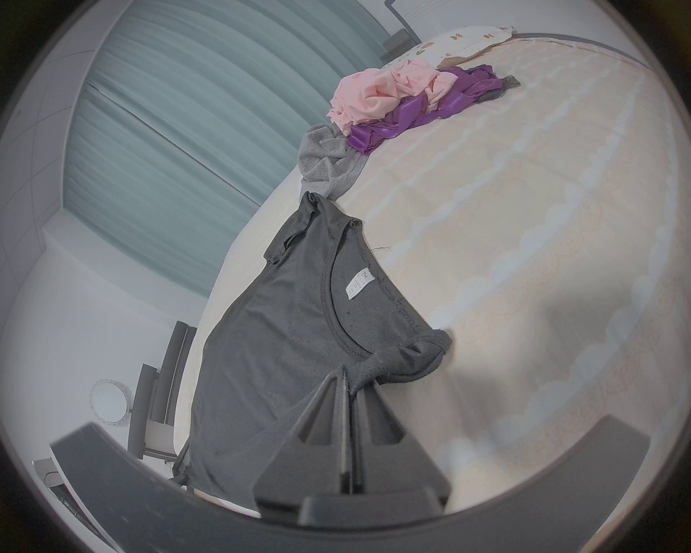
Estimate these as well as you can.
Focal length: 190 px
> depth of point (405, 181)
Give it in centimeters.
Approximately 21.0cm.
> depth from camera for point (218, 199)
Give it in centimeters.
Approximately 137.4cm.
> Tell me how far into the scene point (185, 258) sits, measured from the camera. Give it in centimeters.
Approximately 174.9cm.
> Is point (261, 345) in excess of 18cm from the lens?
Yes.
